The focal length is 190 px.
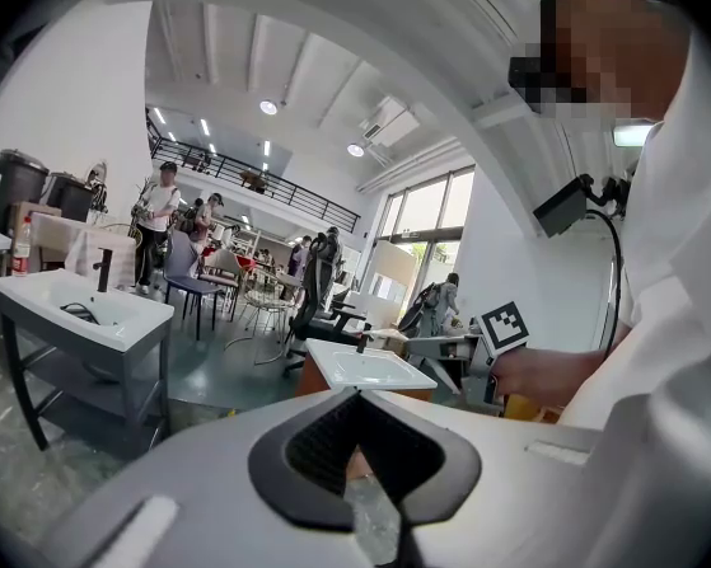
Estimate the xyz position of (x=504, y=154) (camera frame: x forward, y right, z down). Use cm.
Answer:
(148.8, 152.7, -136.9)

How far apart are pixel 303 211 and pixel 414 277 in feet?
13.117

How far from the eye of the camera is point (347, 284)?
5.595 metres

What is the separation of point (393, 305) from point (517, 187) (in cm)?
296.0

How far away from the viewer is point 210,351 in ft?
4.068

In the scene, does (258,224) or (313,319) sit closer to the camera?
(313,319)

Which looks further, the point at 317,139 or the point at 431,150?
the point at 317,139

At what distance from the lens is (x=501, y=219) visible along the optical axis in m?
2.704

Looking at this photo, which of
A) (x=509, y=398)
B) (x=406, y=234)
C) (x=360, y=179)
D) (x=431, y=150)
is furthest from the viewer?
(x=360, y=179)

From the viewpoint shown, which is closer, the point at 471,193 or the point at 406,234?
the point at 471,193

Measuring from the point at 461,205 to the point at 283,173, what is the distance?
17.024 feet

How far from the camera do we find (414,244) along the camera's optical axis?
483.8 centimetres

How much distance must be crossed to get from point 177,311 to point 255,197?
4.713 meters

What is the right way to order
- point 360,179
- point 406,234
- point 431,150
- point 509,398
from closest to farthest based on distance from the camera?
point 509,398, point 431,150, point 406,234, point 360,179

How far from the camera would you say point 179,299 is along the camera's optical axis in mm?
1927

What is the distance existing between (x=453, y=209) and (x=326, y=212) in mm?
4006

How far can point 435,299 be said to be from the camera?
7.831ft

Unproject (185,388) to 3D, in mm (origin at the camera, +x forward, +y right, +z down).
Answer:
(764, -955, 567)

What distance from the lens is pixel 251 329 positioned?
2.007 meters

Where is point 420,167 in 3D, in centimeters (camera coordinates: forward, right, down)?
(467.4, 175.1, -320.6)

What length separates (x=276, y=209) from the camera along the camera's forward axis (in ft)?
17.960

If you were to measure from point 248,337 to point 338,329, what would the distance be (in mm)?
1139

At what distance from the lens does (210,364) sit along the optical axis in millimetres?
1095
